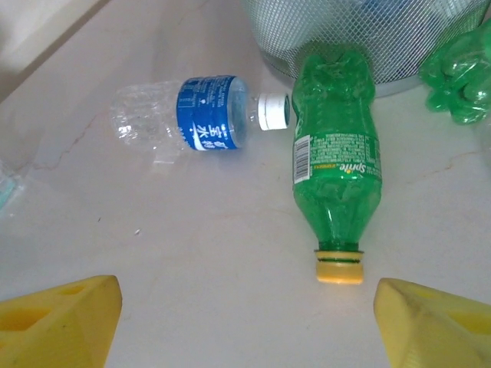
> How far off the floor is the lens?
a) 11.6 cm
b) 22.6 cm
b
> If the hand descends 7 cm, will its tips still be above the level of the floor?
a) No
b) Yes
b
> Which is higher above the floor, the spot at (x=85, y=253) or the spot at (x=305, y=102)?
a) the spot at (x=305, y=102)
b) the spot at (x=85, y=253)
a
